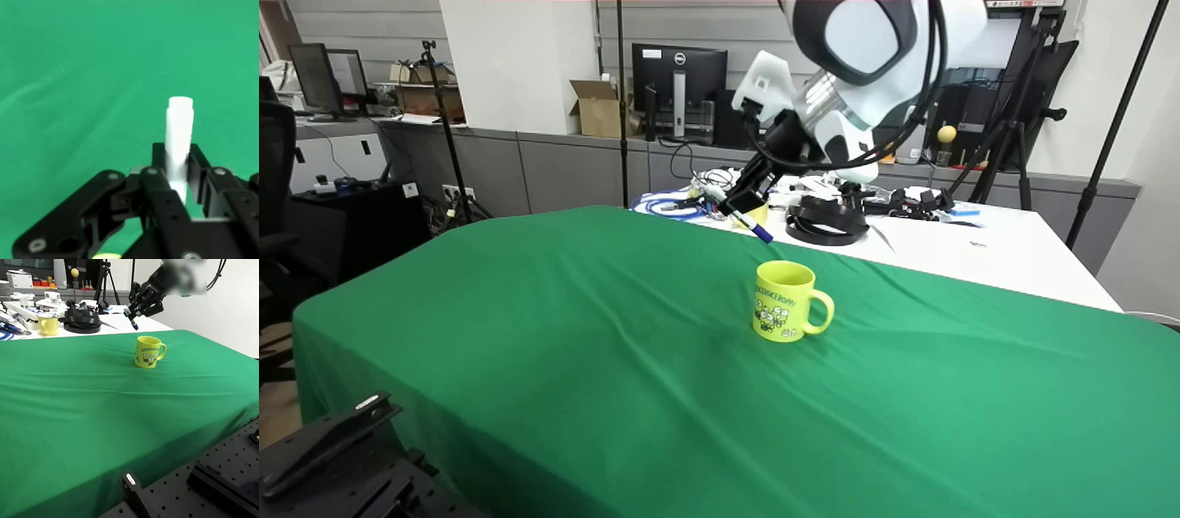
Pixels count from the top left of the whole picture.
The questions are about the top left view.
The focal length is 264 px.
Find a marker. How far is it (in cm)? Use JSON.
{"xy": [179, 136], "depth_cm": 15.3}
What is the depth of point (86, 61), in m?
0.385
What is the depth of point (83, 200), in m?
0.105
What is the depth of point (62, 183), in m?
0.314
